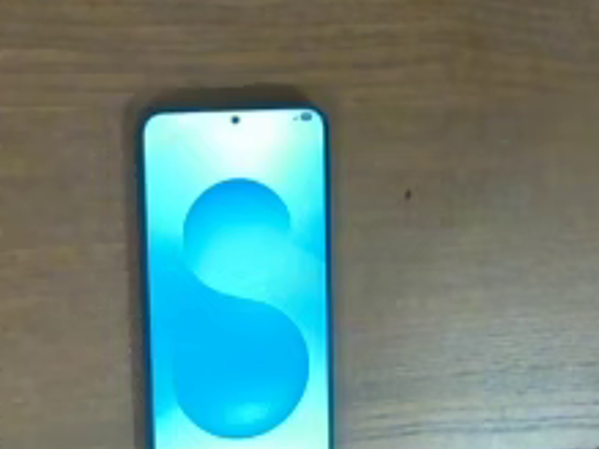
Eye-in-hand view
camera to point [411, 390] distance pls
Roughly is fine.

About 39 cm.

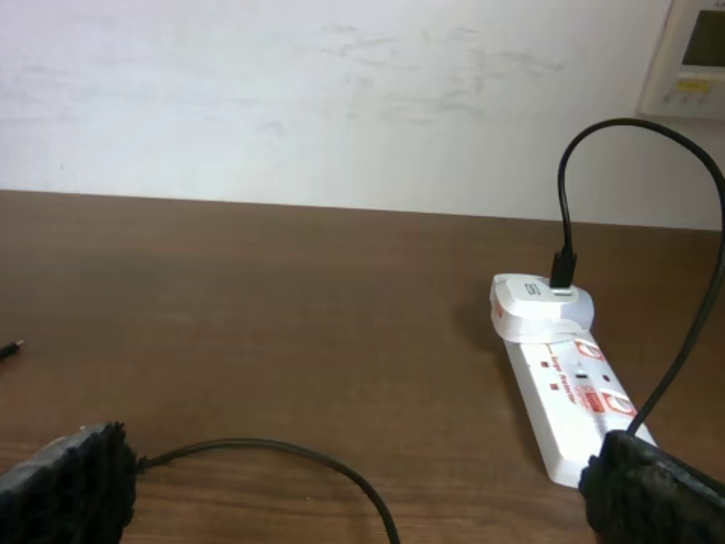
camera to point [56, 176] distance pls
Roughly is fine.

About 61 cm.

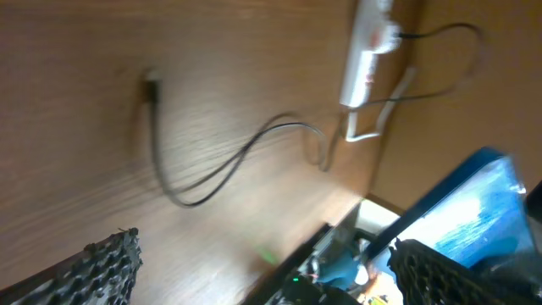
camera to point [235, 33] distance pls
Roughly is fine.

About 27 cm.

